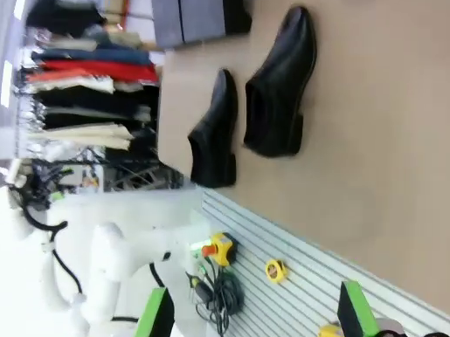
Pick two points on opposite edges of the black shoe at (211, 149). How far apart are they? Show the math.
Real size ≈ 22.8 cm
Edge pixels: (211, 187), (213, 89)
Size in the image = √((213 − 211)² + (187 − 89)²) = 98 px
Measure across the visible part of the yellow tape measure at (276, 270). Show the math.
Real size ≈ 6.0 cm
Edge pixels: (271, 260), (281, 280)
Size in the image = √((281 − 271)² + (280 − 260)²) = 22 px
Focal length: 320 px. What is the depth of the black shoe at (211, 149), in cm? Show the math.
Distance from the camera = focal length × real size ÷ size in the image = 320 × 22.8 ÷ 98 = 74.4 cm
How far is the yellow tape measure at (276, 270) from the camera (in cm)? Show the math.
Distance from the camera = focal length × real size ÷ size in the image = 320 × 6.0 ÷ 22 = 87.3 cm
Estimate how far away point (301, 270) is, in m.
0.757
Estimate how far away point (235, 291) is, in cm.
98.4
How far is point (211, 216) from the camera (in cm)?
110.9
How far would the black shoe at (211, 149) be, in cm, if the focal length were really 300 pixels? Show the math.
Distance from the camera = focal length × real size ÷ size in the image = 300 × 22.8 ÷ 98 = 69.8 cm
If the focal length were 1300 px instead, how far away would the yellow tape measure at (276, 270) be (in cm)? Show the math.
Distance from the camera = focal length × real size ÷ size in the image = 1300 × 6.0 ÷ 22 = 354.5 cm
